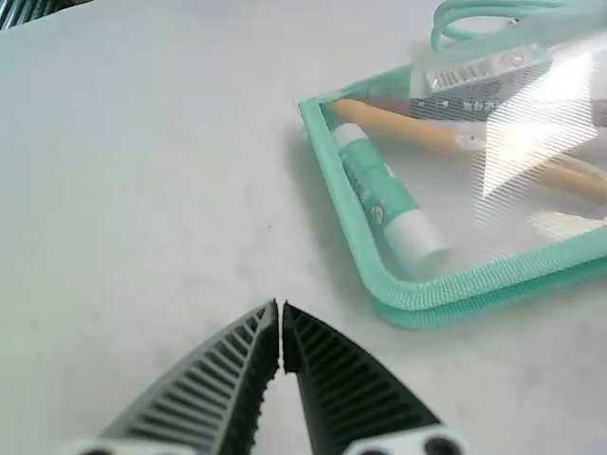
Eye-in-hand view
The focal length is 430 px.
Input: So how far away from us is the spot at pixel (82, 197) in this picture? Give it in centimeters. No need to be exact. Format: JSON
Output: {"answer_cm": 29}
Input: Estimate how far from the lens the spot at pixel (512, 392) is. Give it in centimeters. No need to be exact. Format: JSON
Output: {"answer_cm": 18}
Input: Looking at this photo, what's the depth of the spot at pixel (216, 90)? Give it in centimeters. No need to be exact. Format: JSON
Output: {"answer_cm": 31}
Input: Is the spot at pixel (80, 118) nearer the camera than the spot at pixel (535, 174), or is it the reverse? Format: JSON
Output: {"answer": "spot at pixel (535, 174)"}
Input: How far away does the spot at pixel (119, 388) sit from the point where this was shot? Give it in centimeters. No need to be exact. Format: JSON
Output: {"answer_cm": 22}
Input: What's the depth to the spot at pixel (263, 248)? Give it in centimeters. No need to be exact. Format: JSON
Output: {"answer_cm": 24}
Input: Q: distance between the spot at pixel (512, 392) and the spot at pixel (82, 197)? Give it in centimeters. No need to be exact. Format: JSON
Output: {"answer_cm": 27}
